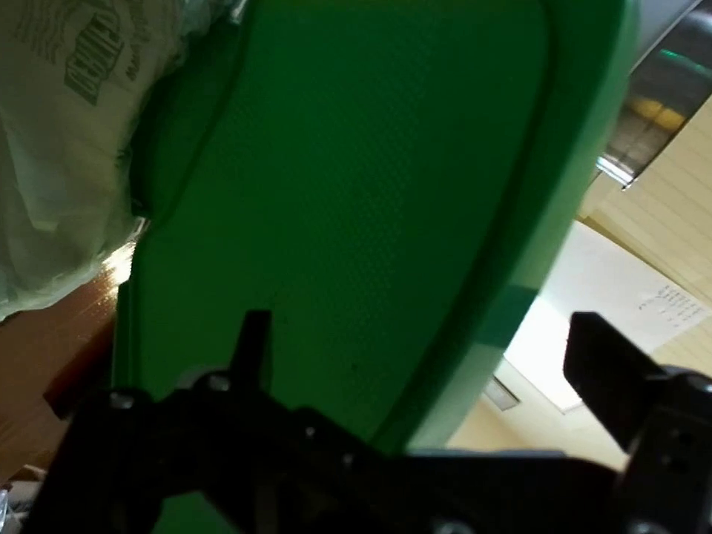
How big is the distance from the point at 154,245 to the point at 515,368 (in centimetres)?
370.9

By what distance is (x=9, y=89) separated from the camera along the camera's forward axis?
0.226 m

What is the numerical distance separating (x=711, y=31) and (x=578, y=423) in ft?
11.285

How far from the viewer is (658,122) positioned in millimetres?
632

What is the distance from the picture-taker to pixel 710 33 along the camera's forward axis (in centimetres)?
60.4

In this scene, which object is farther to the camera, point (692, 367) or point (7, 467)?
point (692, 367)

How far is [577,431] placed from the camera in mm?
3698

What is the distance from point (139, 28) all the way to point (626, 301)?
8.684ft

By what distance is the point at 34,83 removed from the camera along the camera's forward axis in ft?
0.737

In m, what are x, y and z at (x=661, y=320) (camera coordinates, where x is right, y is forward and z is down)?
(1.312, 2.461, 0.233)

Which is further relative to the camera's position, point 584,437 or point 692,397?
point 584,437

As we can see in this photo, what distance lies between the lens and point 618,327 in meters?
2.687

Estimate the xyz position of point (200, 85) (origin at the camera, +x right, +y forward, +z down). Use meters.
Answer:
(-0.068, 0.232, -0.079)

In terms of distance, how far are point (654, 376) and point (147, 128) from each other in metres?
0.223

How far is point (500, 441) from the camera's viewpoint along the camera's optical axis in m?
4.253

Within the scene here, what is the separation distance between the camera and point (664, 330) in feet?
8.178

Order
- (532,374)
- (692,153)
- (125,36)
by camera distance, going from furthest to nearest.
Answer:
(532,374), (692,153), (125,36)

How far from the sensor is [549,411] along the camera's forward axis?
376.6 cm

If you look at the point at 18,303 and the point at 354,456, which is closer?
the point at 354,456

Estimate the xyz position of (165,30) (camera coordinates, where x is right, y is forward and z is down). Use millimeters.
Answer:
(-79, 219, -97)

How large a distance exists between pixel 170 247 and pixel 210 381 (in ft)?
0.480

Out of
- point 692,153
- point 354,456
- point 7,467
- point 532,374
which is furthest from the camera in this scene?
point 532,374

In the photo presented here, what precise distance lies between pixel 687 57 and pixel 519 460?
658 mm
